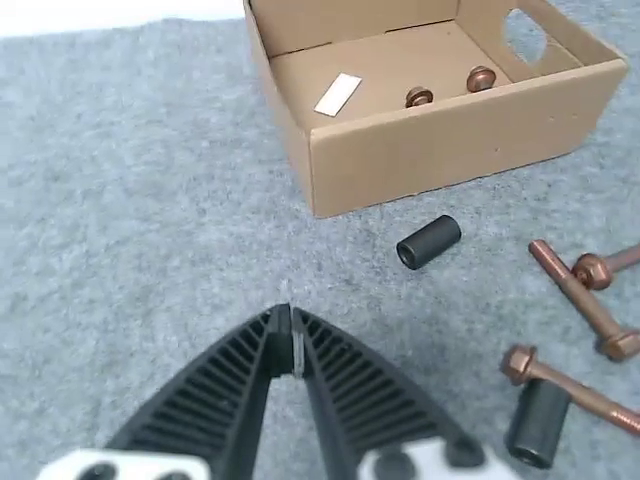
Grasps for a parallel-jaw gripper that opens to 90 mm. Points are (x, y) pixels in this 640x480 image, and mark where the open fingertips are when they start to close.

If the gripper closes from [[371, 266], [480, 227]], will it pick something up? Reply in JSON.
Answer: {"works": true}

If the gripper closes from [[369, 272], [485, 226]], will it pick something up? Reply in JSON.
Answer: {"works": true}

